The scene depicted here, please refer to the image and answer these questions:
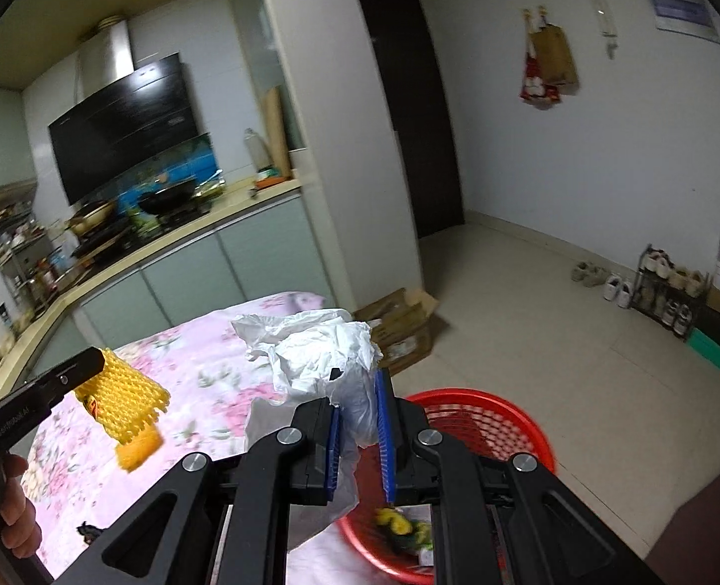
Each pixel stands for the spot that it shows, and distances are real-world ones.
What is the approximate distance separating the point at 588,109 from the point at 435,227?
4.898ft

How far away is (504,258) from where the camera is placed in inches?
70.64

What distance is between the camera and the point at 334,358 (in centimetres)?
11.8

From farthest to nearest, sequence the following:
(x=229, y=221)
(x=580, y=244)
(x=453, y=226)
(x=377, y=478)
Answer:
(x=453, y=226)
(x=580, y=244)
(x=229, y=221)
(x=377, y=478)

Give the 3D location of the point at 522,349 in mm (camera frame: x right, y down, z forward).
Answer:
(686, 235, 1152)

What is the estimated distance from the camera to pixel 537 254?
174.7 centimetres

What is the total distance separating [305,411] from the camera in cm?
8.8

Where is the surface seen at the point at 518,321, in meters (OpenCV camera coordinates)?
(0.740, 0.130, 1.297)

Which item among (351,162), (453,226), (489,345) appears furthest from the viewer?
(453,226)

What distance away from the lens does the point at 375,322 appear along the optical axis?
3.988ft

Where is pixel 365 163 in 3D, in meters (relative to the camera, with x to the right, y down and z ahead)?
(0.020, -0.450, 0.999)

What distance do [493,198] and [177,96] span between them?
216.7cm

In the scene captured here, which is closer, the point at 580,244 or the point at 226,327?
the point at 226,327

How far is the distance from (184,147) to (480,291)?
1803 mm

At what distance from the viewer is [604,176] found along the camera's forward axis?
117.7 centimetres

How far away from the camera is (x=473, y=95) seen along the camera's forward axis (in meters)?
1.701

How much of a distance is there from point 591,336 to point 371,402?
4.658 feet

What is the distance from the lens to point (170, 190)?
3.574 feet

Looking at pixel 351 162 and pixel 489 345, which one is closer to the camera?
pixel 351 162

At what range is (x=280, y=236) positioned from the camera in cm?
124.7

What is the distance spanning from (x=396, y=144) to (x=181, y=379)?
3.262 ft

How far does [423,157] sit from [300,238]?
129.0 cm
